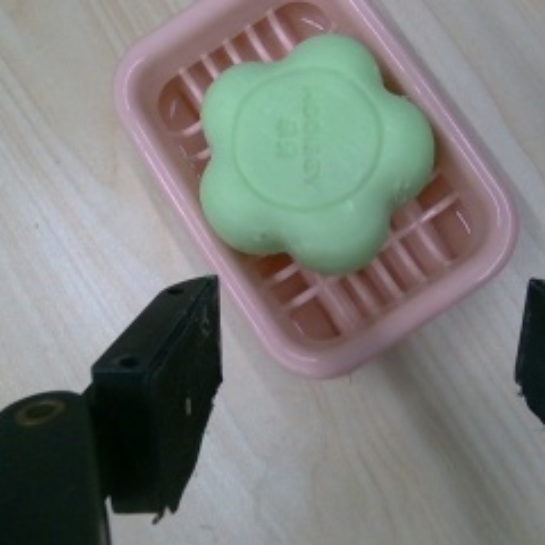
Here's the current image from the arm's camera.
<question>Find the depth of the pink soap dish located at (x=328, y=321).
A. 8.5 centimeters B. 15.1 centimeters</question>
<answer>B.</answer>
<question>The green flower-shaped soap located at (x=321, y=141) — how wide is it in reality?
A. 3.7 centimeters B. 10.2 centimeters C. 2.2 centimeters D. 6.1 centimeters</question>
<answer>D.</answer>
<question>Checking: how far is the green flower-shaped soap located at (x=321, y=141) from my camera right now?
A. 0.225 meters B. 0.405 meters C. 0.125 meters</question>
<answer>C.</answer>
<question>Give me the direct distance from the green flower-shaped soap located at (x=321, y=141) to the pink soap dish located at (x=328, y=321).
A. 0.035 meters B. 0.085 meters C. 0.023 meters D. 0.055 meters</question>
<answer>D.</answer>
